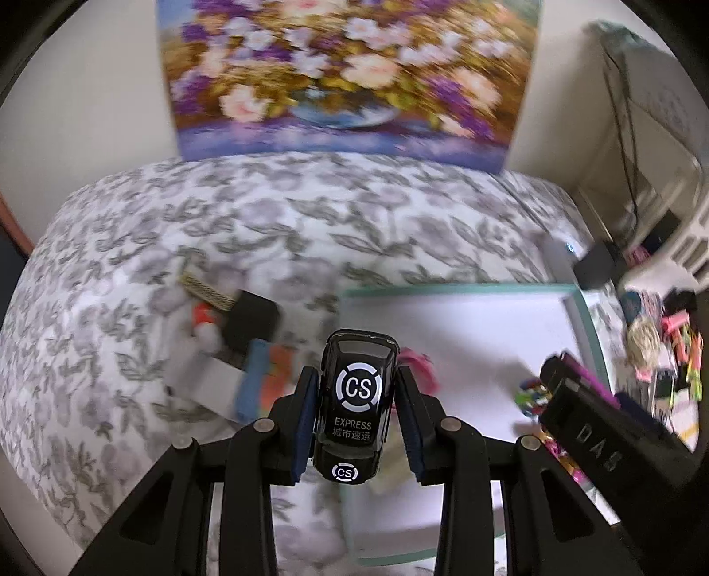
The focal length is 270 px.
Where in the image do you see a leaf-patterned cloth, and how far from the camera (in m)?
(265,221), 0.310 m

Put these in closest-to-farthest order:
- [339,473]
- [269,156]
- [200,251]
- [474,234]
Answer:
[339,473], [200,251], [474,234], [269,156]

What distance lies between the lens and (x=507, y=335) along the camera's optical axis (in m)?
0.252

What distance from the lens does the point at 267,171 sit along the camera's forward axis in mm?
372

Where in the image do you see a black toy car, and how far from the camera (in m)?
(356, 398), 0.097 m

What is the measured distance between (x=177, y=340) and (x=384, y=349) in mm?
240

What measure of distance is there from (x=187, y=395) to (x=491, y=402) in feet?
0.886

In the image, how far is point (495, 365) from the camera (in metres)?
0.237

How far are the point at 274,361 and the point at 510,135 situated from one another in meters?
0.475

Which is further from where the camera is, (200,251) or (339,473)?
(200,251)

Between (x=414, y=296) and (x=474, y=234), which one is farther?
(x=474, y=234)

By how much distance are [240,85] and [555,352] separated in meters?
0.573

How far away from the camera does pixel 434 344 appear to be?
0.809 ft

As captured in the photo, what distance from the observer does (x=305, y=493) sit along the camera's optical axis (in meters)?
0.182

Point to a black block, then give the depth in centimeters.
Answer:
(250, 321), 22.5 centimeters

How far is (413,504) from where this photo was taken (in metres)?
0.176

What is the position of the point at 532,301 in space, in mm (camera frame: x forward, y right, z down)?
(273, 212, -3)

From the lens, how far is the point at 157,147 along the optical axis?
0.400 metres

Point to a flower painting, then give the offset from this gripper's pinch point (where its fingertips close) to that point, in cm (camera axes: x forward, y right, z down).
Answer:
(346, 75), offset (16.2, -1.0, -36.9)

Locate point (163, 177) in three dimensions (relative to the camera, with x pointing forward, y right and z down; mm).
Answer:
(381, -359, -239)

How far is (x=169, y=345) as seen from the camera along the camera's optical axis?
236 millimetres
